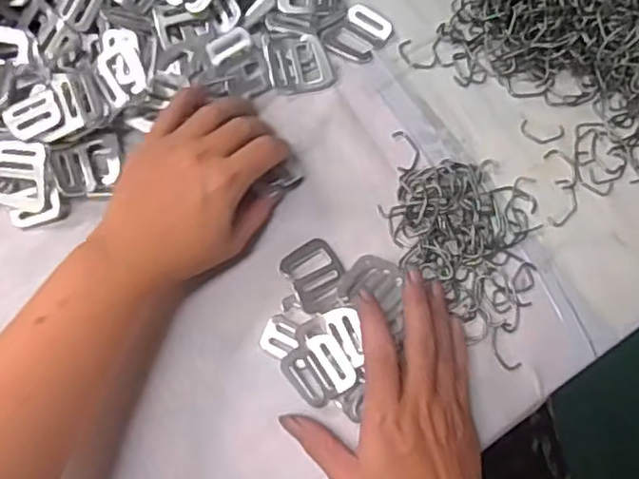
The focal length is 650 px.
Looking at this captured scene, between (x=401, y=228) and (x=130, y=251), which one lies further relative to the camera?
(x=401, y=228)

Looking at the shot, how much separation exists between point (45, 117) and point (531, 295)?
0.344 m

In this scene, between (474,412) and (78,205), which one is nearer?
(474,412)

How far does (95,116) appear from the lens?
1.448 feet

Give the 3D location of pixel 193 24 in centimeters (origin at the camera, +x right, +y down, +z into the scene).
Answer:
(-9.2, -15.8, 48.0)

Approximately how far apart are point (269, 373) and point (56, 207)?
0.595ft

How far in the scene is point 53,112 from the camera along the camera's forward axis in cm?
43.6

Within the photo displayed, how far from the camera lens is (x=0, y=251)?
0.444 metres

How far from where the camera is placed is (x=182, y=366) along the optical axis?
1.371 ft

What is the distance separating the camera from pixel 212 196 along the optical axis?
389 millimetres

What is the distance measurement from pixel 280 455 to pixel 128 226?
16.5 centimetres

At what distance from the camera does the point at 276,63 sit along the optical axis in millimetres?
475

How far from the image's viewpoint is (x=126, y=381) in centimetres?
38.9

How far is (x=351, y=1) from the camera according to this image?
51.0 centimetres

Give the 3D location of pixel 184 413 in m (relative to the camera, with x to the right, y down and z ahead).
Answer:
(-0.083, 0.109, 0.409)

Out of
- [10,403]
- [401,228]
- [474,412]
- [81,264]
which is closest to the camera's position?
[10,403]

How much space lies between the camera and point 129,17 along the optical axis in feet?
1.530

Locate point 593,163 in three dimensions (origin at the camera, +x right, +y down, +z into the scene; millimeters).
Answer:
(201, -55, 464)

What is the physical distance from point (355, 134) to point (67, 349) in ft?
0.790

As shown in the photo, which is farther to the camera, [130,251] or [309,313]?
[309,313]

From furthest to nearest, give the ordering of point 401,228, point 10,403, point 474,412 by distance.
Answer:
point 401,228
point 474,412
point 10,403

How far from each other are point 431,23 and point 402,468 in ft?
1.086

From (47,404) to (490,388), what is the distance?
0.850ft
